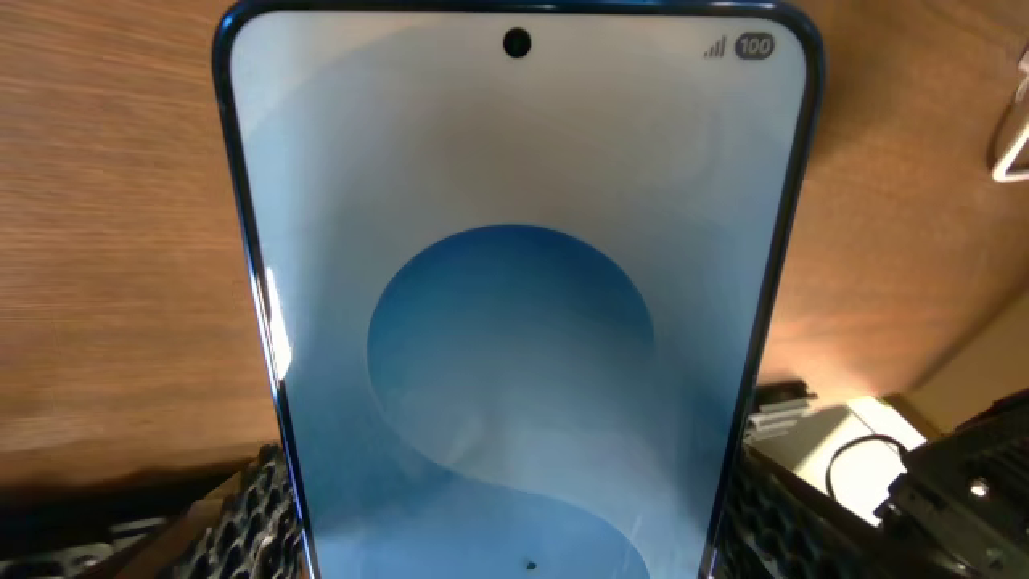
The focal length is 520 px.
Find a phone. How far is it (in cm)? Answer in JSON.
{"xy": [516, 163], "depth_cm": 6.9}
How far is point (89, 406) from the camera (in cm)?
22.8
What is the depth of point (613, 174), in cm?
7.0
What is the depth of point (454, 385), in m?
0.08
